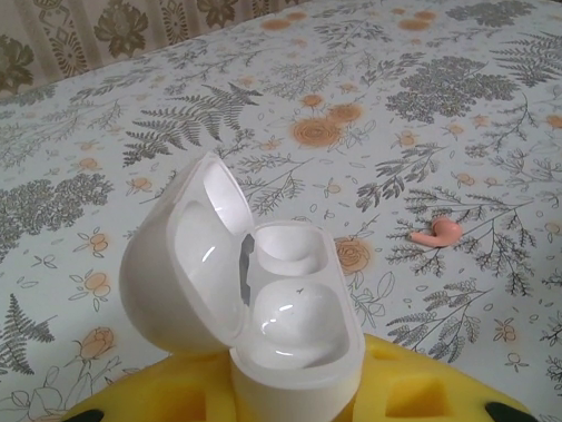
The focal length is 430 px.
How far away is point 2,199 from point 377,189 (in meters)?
0.285

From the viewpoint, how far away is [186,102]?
428 millimetres

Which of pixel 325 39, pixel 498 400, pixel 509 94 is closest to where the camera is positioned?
pixel 498 400

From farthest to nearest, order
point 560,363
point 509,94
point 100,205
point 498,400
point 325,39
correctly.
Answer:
point 325,39 > point 509,94 > point 100,205 > point 560,363 > point 498,400

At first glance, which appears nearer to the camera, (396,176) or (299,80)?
(396,176)

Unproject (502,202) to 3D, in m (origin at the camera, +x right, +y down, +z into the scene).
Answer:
(0.157, -0.006, 0.304)

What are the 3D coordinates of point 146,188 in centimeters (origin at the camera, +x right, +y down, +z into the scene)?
(-10.3, -1.7, 33.3)

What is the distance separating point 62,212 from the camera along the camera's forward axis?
0.318 metres

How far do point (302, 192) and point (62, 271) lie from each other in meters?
0.169

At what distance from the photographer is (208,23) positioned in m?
0.599

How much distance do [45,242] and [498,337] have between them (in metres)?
0.288

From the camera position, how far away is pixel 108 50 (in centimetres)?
53.3

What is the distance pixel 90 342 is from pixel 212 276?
0.201 metres

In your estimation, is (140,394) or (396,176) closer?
(140,394)

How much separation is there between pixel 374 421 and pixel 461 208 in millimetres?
269

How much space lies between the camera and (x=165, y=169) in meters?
0.350

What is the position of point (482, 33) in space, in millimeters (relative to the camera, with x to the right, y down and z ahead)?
(249, -219, 524)

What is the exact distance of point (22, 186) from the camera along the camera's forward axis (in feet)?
1.122

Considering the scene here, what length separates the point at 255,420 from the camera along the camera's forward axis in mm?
65

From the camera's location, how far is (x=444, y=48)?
49.8cm

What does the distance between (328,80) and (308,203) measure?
0.191m

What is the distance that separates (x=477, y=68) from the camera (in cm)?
45.8

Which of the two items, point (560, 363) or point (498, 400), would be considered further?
point (560, 363)
